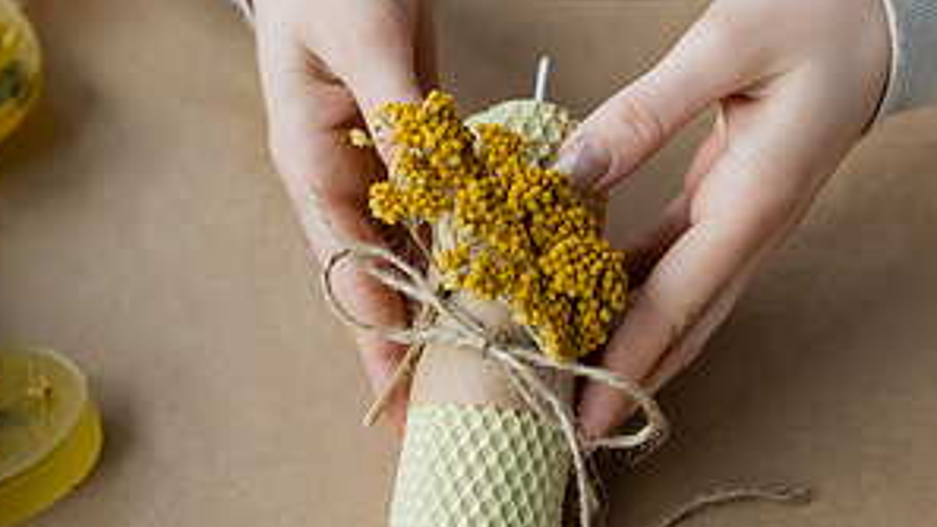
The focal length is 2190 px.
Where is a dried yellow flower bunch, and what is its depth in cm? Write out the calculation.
Location: (500, 222)
Edge pixels: (380, 112), (607, 329)
Apparent size = sqrt((607 - 380)^2 + (329 - 112)^2) = 314 px
Real size ≈ 8.1 cm
Distance = focal length * real size / apparent size = 2190 * 8.1 / 314 = 56.5 cm
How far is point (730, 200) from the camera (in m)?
0.606
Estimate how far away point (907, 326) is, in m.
0.677
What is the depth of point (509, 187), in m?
0.563
